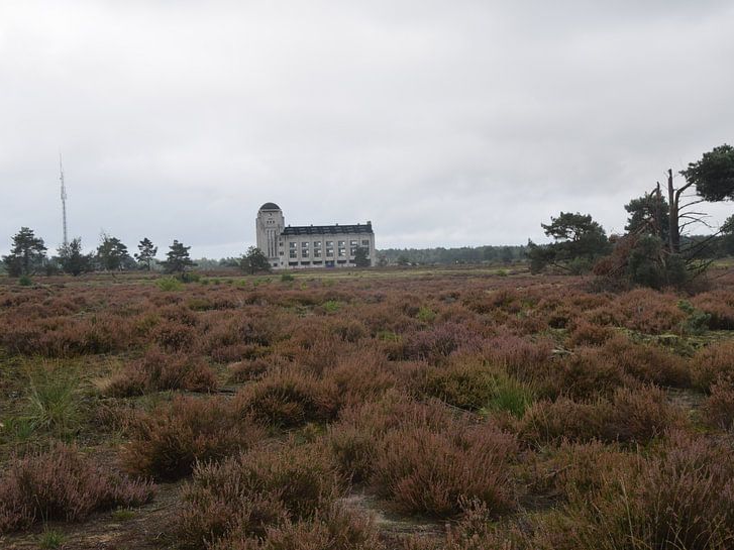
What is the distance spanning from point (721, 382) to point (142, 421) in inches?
234

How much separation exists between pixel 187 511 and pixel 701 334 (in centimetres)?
1093

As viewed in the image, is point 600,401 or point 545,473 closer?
point 545,473

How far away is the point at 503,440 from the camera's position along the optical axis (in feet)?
13.0

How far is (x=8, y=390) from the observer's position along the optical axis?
699 centimetres

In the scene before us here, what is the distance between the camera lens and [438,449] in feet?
11.4

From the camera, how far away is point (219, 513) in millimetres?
2935

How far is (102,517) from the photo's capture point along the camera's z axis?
3455 mm

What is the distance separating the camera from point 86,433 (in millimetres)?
5385

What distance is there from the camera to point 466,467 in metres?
3.28

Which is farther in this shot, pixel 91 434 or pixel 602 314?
pixel 602 314

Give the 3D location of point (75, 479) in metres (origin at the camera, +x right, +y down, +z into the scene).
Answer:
(-2.09, 1.47, 3.51)

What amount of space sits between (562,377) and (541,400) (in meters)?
0.89

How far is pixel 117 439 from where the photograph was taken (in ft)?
16.7

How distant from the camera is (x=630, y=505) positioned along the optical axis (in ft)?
8.04

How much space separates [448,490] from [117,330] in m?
9.68

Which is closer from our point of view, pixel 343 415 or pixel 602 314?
pixel 343 415

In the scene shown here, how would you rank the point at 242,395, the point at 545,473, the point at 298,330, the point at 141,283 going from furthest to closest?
the point at 141,283 → the point at 298,330 → the point at 242,395 → the point at 545,473

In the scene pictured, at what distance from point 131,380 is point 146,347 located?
3356mm

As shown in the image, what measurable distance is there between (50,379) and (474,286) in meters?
24.7

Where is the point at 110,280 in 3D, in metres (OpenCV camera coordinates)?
(-29.04, 0.59, 55.48)

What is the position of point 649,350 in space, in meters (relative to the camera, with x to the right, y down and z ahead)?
(4.17, 1.12, 7.01)

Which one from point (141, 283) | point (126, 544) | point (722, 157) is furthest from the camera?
point (141, 283)
